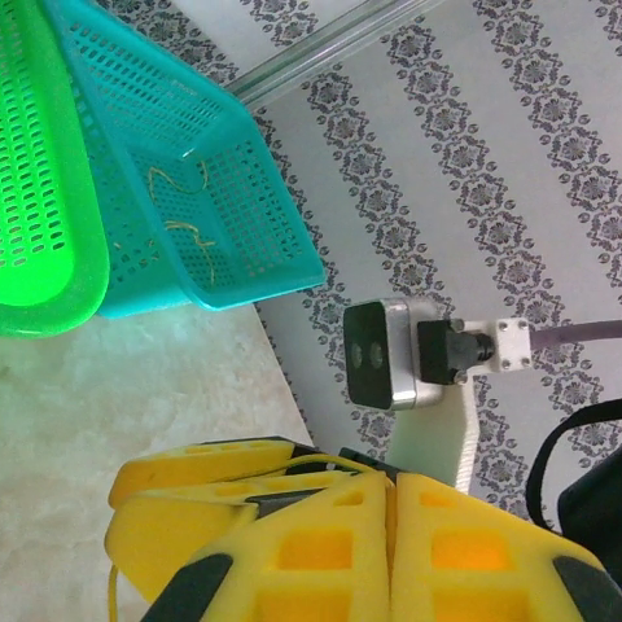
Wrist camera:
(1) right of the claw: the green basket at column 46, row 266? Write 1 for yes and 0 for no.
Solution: 0
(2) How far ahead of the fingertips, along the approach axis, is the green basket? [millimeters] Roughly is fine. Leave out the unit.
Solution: 196
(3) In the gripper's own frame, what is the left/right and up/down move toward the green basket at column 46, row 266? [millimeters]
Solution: 193 to the left; 28 down
